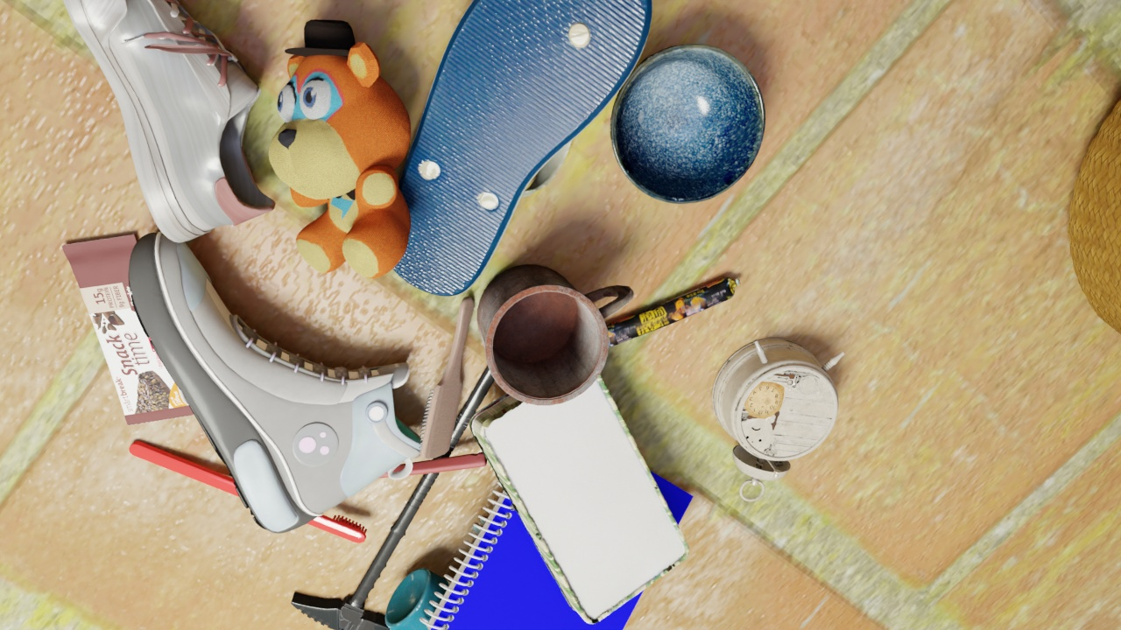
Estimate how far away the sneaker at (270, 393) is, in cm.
63.4
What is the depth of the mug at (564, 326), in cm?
62.4
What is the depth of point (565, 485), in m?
0.655
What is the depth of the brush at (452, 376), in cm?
66.4
